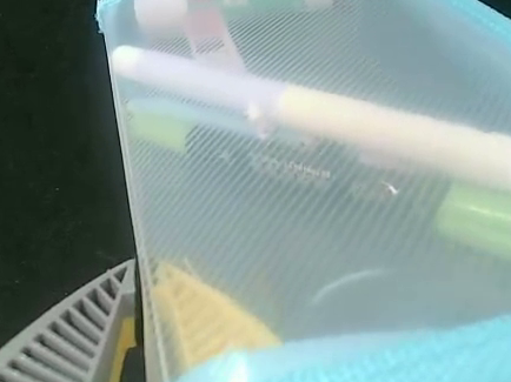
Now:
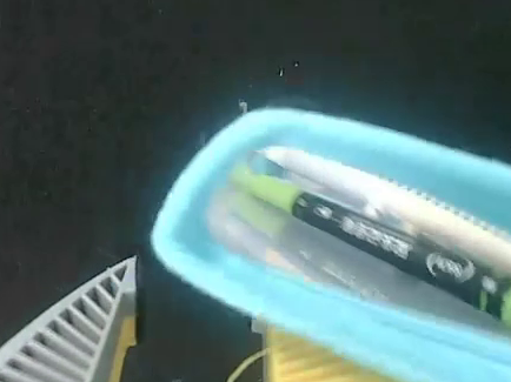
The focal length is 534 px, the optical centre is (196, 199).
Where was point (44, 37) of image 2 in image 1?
out of view
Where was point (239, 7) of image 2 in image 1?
out of view
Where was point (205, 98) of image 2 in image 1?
out of view
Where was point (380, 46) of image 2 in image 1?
out of view
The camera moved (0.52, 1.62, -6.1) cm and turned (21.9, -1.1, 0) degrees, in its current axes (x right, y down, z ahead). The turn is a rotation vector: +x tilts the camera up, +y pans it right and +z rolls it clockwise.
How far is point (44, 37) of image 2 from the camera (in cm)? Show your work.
In image 1: out of view, so can't triangulate
Depth ~ 32.7 cm
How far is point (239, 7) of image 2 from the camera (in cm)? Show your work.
In image 1: out of view, so can't triangulate
Depth ~ 32.5 cm
